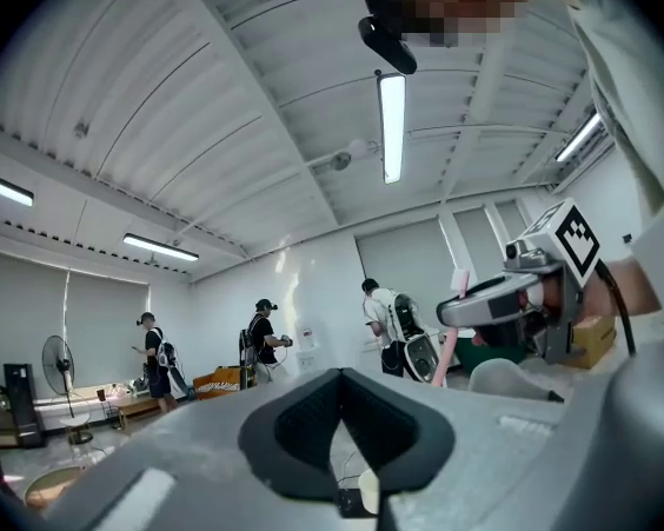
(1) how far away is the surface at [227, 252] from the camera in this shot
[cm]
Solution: I'd say 268 cm.
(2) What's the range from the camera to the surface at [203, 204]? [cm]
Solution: I'd say 182 cm.
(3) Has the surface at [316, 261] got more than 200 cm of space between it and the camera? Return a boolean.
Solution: true
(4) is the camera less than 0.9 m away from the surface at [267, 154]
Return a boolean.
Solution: false
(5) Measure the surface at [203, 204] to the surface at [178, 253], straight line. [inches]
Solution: Best guess: 32 in.
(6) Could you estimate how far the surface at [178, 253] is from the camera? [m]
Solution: 2.00 m.
